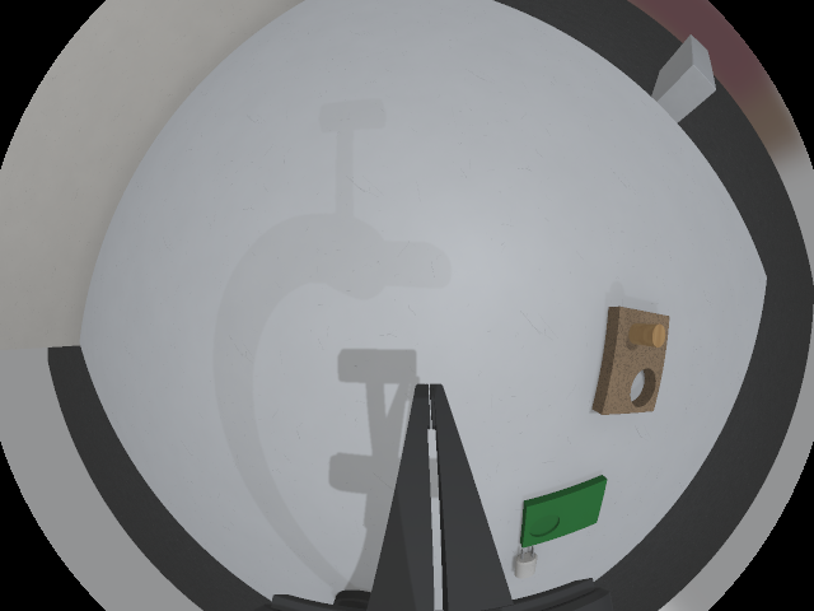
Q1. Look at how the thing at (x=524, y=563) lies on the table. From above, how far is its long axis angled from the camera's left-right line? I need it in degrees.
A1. ~81 deg

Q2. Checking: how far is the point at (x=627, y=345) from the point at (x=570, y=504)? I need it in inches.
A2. ~6.9 inches

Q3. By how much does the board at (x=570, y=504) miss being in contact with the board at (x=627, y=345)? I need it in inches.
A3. ~3.2 inches

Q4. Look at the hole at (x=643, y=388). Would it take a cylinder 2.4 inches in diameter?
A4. no

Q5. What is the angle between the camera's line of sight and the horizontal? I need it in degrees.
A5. ~85 deg

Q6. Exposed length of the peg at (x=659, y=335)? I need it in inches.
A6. ~1.3 inches

